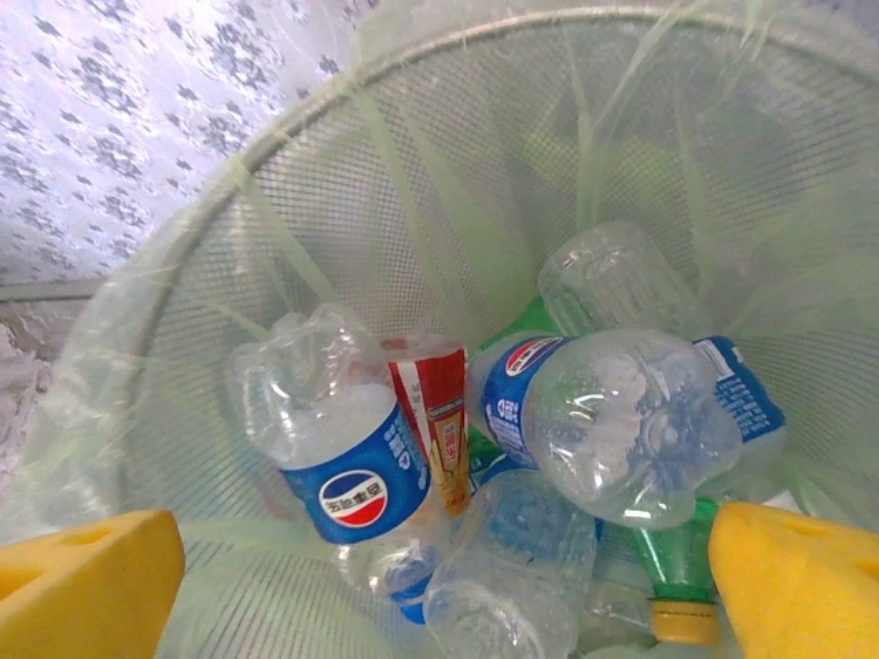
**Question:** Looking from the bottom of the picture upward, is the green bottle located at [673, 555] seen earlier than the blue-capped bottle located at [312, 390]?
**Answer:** yes

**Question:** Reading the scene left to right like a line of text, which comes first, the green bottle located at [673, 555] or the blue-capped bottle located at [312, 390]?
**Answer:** the blue-capped bottle

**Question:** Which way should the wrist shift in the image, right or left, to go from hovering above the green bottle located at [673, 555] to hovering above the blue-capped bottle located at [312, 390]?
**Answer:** left

